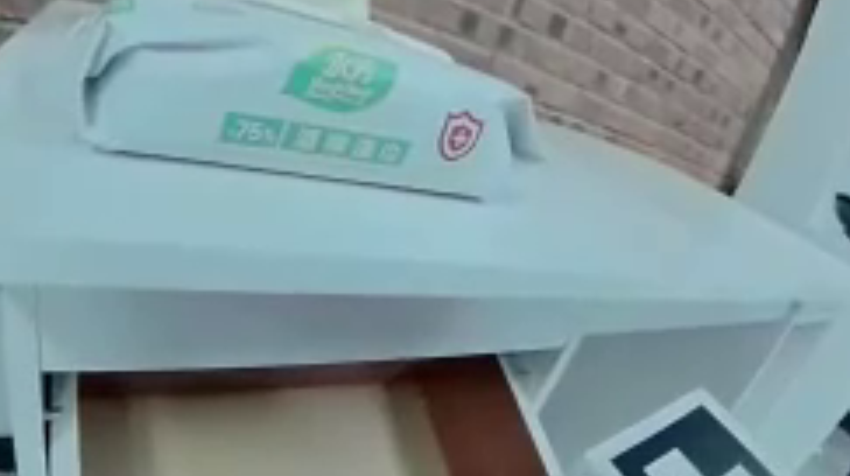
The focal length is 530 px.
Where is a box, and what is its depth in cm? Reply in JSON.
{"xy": [197, 78], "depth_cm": 14.2}
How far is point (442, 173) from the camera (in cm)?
20.1
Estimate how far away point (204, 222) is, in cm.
12.7
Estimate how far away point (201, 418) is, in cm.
34.7
